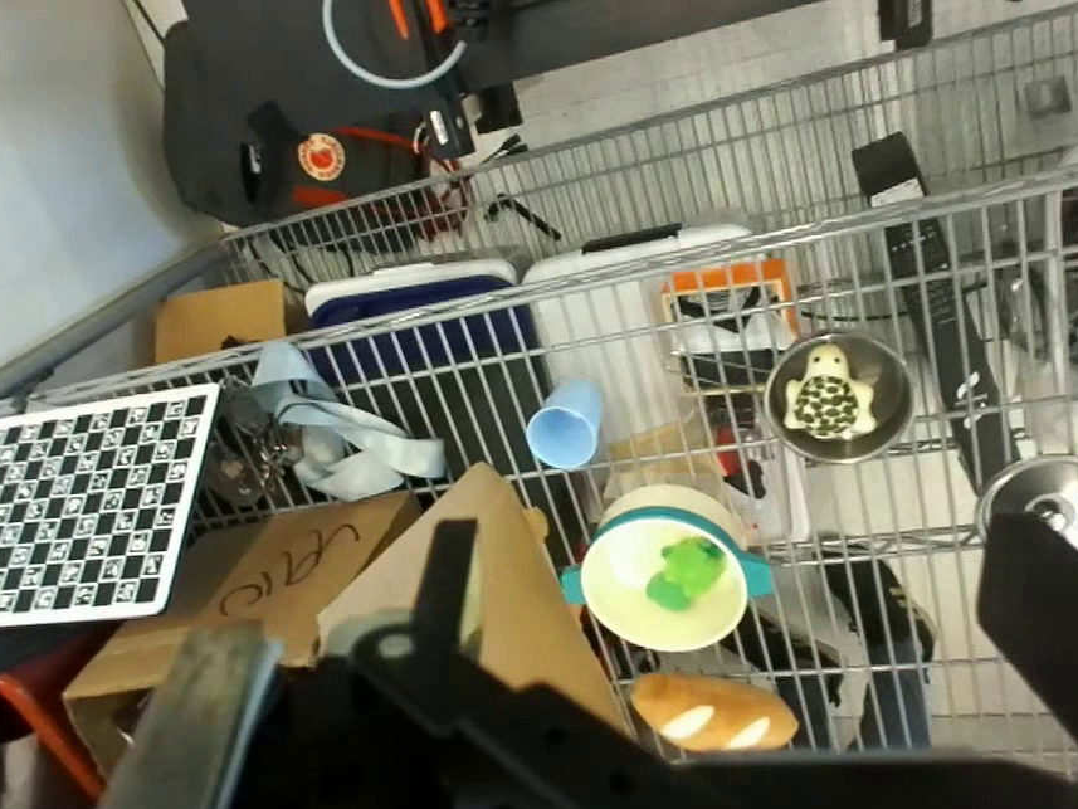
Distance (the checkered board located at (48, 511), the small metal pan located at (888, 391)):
67.8 cm.
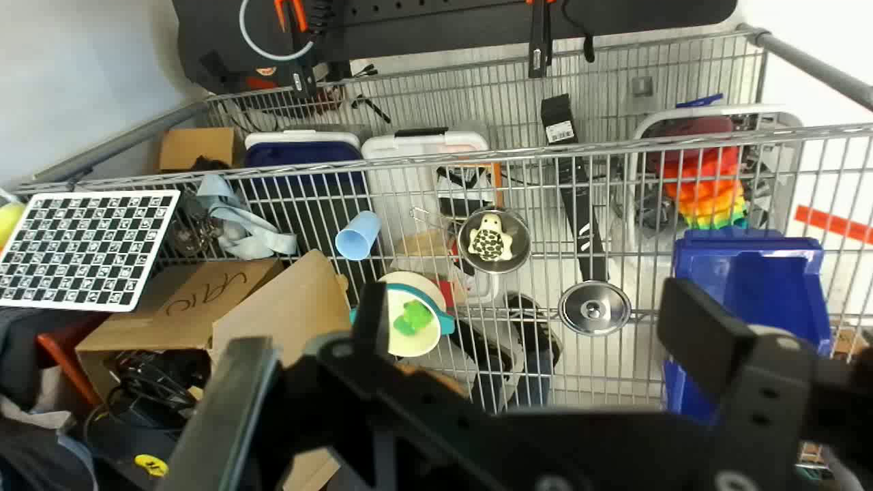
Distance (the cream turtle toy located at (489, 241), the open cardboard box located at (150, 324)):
49.4 cm.
